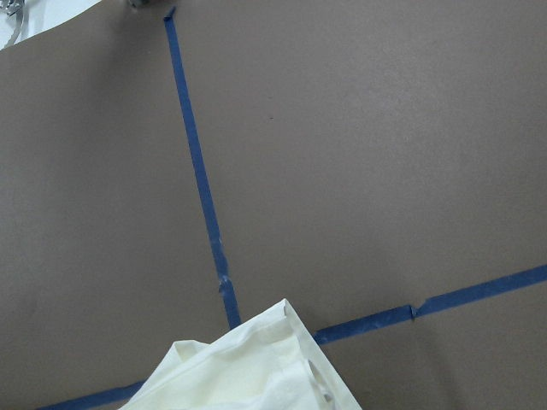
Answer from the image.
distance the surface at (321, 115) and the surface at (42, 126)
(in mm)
Approx. 292 mm.
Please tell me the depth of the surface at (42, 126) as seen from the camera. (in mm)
Approx. 412 mm.
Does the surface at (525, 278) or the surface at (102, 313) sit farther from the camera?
The surface at (102, 313).
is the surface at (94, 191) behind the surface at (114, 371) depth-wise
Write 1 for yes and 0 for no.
1
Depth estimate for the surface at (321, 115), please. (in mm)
Approx. 339 mm.
